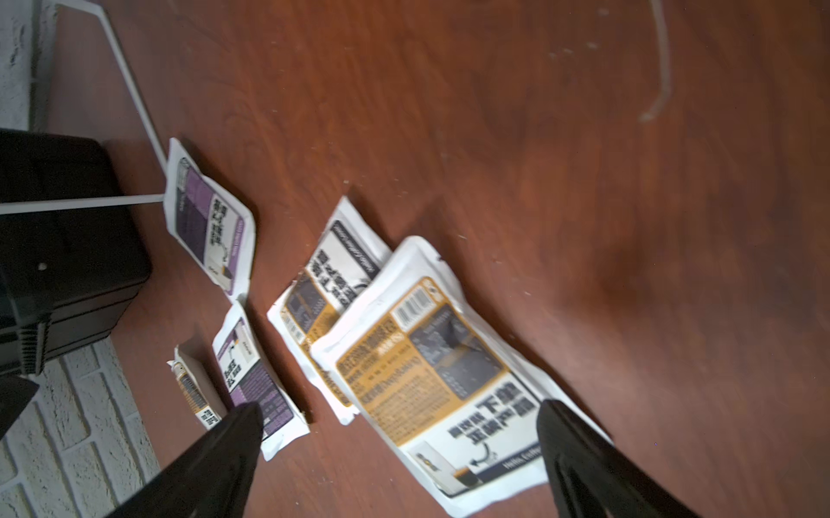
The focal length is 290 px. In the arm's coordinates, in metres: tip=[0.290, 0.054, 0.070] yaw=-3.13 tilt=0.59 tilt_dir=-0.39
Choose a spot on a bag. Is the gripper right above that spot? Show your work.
Bag: pixel (448, 393)
Going straight down, the gripper lands at: (455, 350)
Error right in the image ≈ -0.002 m
Error up in the image ≈ -0.023 m
Image right, in the arm's axes = (cos(yaw), sin(yaw)) = (cos(-3.13), sin(-3.13)) = (-1.000, -0.012)
Image up, in the arm's axes = (-sin(yaw), cos(yaw)) = (0.012, -1.000)
Move = error right × image right + error up × image up = -0.002 × (-1.000, -0.012) + (-0.023) × (0.012, -1.000) = (0.002, 0.023) m
Target = tip + move = (0.290, 0.054) + (0.002, 0.023) = (0.292, 0.077) m
Length of the move = √(0.002² + 0.023²) = 0.023 m
Lined up (within 0.02 m)? 0.023 ≥ 0.02, so no
